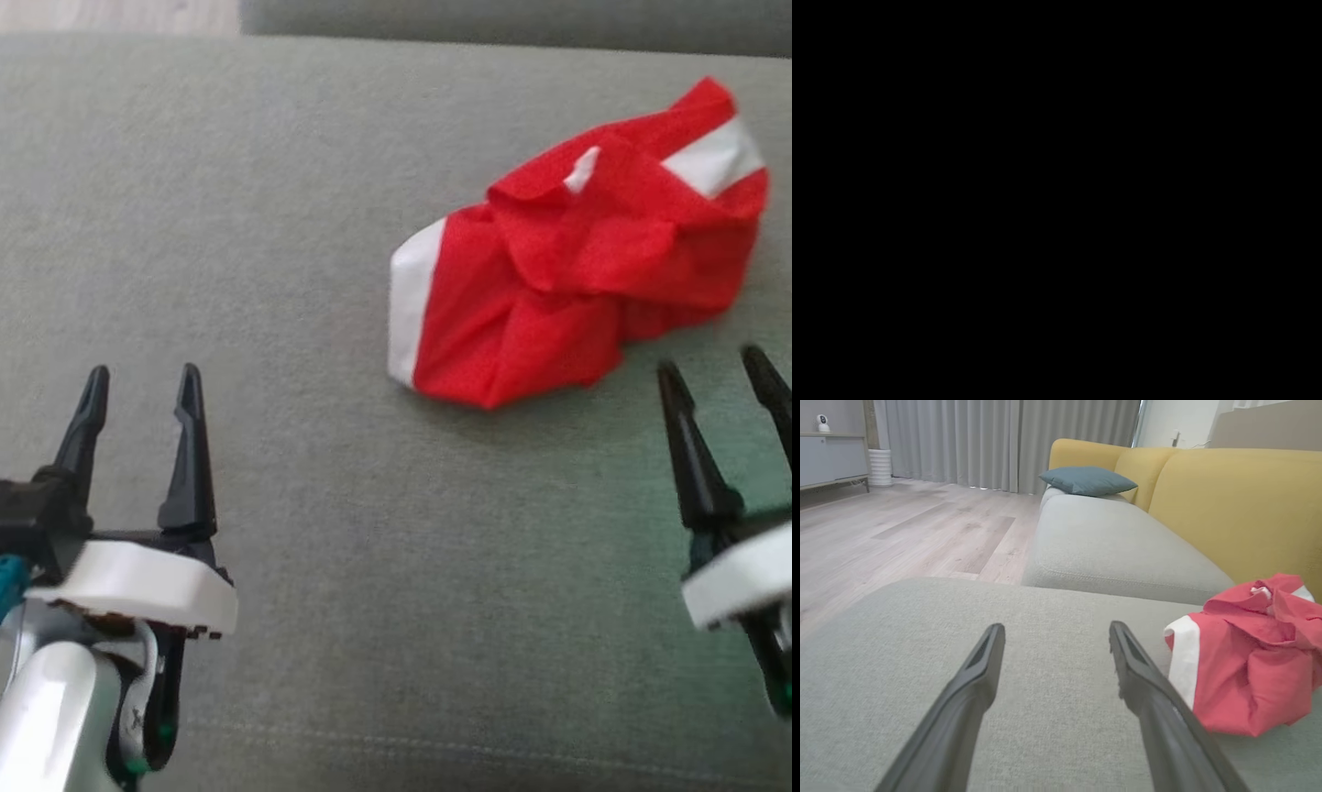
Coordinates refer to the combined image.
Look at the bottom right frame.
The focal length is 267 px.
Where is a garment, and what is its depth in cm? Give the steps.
Position in the image: (1257, 662)
Edge pixels: (1221, 592), (1299, 719)
Apparent size = √((1299 − 1221)² + (719 − 592)²) = 149 px
Real size ≈ 12.7 cm
Distance = focal length × real size / apparent size = 267 × 12.7 / 149 = 22.8 cm
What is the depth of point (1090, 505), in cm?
125.8
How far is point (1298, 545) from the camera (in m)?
0.574
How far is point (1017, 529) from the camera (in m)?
2.038
